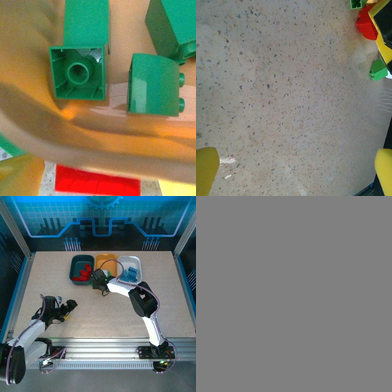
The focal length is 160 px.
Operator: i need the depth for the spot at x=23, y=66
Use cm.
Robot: Approx. 8 centimetres
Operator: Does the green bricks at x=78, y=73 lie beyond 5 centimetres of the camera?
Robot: Yes
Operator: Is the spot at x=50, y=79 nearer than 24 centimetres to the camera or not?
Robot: Yes
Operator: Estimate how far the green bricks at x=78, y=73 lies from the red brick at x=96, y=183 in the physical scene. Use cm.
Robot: Approx. 7 centimetres
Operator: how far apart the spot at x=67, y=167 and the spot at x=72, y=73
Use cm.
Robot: Approx. 6 centimetres
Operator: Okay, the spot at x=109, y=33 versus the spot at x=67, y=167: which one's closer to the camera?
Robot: The spot at x=67, y=167
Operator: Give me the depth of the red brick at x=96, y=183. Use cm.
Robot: Approx. 9 centimetres
